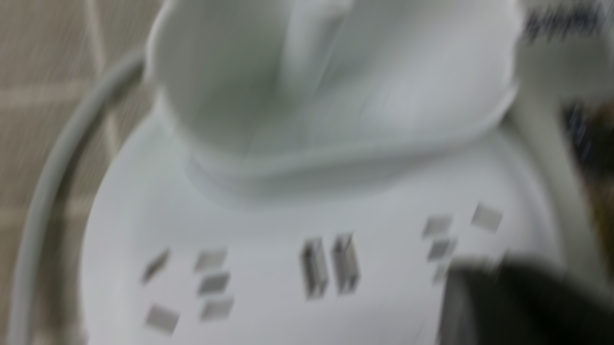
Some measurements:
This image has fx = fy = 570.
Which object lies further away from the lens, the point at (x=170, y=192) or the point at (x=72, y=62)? The point at (x=72, y=62)
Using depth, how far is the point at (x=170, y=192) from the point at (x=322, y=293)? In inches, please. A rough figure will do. 2 in
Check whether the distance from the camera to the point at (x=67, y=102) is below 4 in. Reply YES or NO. NO
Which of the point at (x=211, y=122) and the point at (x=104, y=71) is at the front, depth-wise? The point at (x=211, y=122)
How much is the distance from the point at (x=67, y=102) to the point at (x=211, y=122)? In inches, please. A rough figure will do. 2 in
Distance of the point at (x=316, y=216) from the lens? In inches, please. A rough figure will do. 6 in
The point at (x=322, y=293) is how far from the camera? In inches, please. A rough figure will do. 6 in
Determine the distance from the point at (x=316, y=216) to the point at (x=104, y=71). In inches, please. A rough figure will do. 3 in
